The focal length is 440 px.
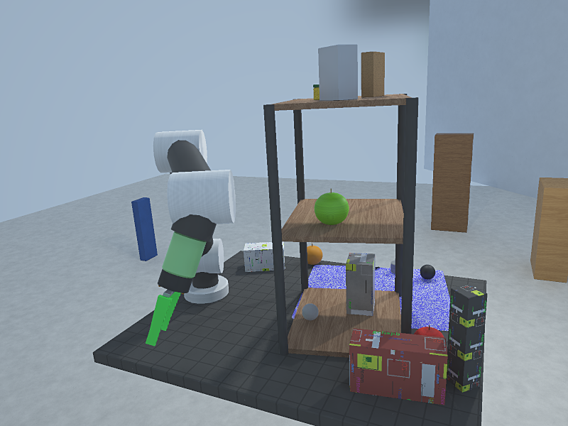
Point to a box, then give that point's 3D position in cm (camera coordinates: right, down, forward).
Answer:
(373, 74), at (18.1, -28.2, 88.7)

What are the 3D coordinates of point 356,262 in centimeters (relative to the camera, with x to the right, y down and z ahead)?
(17.1, 11.7, 103.7)

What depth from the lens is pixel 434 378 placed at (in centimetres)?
75.8

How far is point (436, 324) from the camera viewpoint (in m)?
1.020

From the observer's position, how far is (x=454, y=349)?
0.800 meters

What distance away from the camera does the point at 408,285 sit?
0.834m

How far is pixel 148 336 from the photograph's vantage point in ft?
2.340

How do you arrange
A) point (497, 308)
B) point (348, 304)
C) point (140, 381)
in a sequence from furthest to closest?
point (497, 308), point (140, 381), point (348, 304)

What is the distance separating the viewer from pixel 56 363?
2.143m

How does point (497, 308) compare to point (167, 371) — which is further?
point (497, 308)

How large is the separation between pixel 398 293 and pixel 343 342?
0.278 meters

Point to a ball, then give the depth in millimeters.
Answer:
(310, 312), 1027 millimeters

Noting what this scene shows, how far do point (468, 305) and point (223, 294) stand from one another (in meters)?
0.666

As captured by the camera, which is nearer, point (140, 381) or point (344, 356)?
point (344, 356)

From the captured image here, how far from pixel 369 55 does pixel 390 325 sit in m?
0.596

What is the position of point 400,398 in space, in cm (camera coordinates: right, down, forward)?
(21.1, 33.5, 78.8)

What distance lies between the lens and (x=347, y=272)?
40.79 inches

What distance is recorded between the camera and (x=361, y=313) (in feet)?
3.467

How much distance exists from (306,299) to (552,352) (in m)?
1.529
